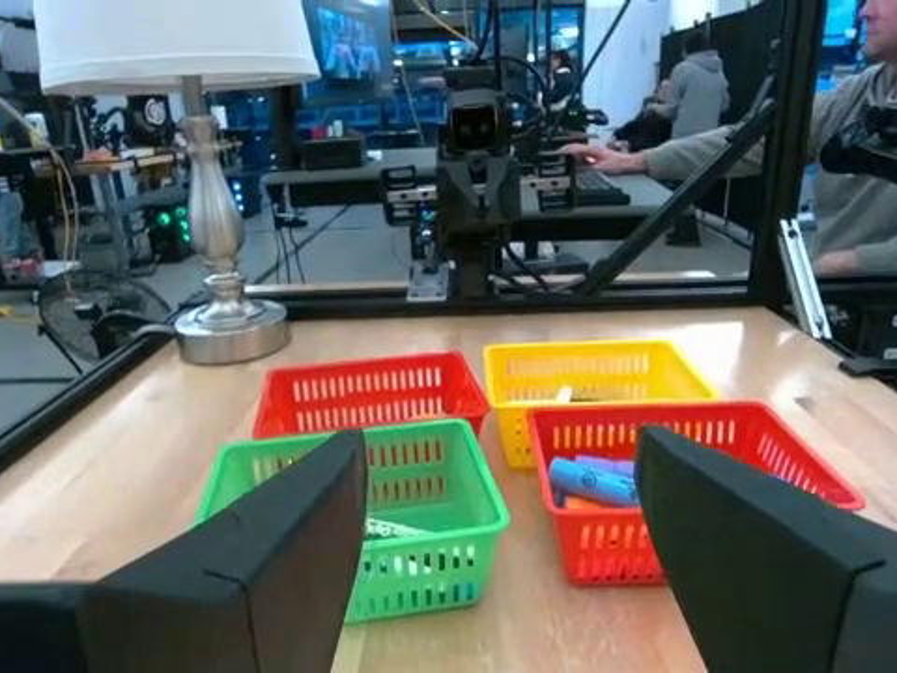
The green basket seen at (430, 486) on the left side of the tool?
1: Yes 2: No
1: Yes
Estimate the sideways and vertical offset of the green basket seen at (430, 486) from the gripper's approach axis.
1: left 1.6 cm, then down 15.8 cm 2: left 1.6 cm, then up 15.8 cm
1: left 1.6 cm, then down 15.8 cm
